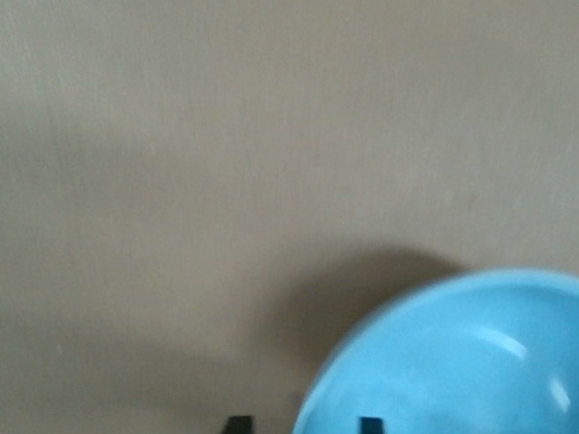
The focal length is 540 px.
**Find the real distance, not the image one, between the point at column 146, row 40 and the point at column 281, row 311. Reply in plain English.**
Best guess: 103 millimeters.

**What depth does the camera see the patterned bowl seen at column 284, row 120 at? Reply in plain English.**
I can't answer that: there isn't a patterned bowl in the photo.

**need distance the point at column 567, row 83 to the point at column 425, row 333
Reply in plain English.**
That's roughly 107 millimeters.

